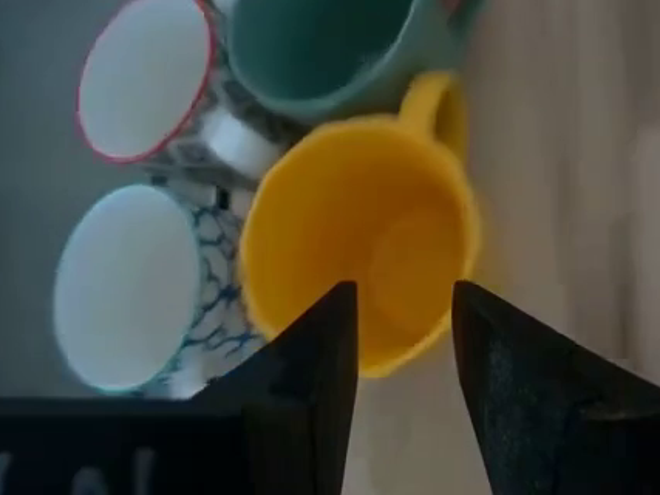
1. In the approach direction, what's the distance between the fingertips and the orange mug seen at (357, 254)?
13.1 cm
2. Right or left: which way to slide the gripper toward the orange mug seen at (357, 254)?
left
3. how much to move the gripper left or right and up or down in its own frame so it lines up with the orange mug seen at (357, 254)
left by 1.6 cm; down by 4.4 cm
